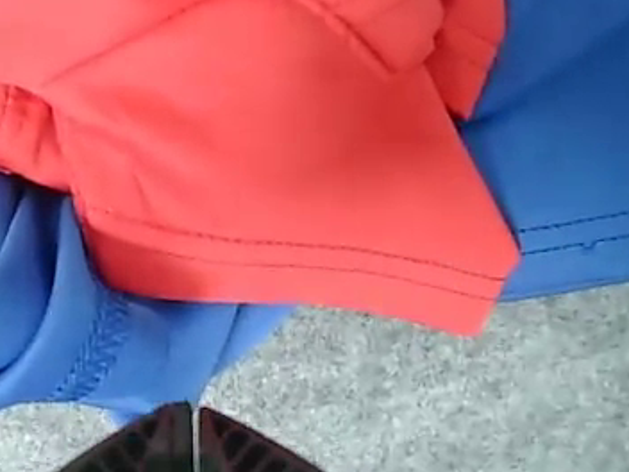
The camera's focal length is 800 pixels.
How much farther into the scene does the spot at 419,208 lie than the spot at 102,372? Answer: 4.1 cm, approximately.
depth from camera for the spot at 565,11 Answer: Estimated at 19.3 cm.
depth of the red shirt seen at 206,92 Answer: About 16.0 cm from the camera.
How far does the camera sit from the spot at 333,358? Answer: It's 22.0 cm away.
So how much further back is the spot at 469,333 than the spot at 343,192, then? Answer: Something like 3.3 cm.
From this vantage point, how far off is the spot at 211,269? Answer: Looks like 17.3 cm.
